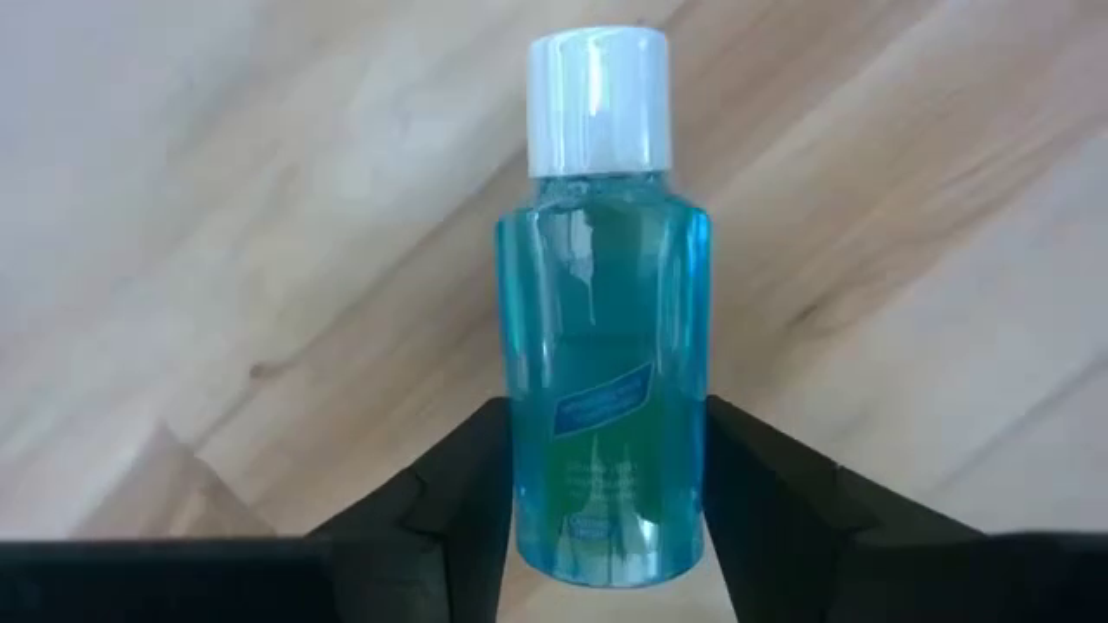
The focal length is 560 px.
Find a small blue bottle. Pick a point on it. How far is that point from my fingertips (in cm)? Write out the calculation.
Where the fingertips would meet: pixel (609, 414), depth ≈ 11.0 cm
Small blue bottle: pixel (601, 248), depth ≈ 8.4 cm
Forward = object depth - fingertip depth = 8.4 - 11.0 = -2.6 cm
Right of the fingertips ≈ -0.4 cm
Down from the fingertips ≈ -2.9 cm
Distance = √(forward² + right² + down²) = √((-2.6)² + (-0.4)² + (-2.9)²) = 3.9 cm
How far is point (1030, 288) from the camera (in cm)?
12.5
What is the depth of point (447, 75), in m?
0.112
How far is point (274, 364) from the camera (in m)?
0.119
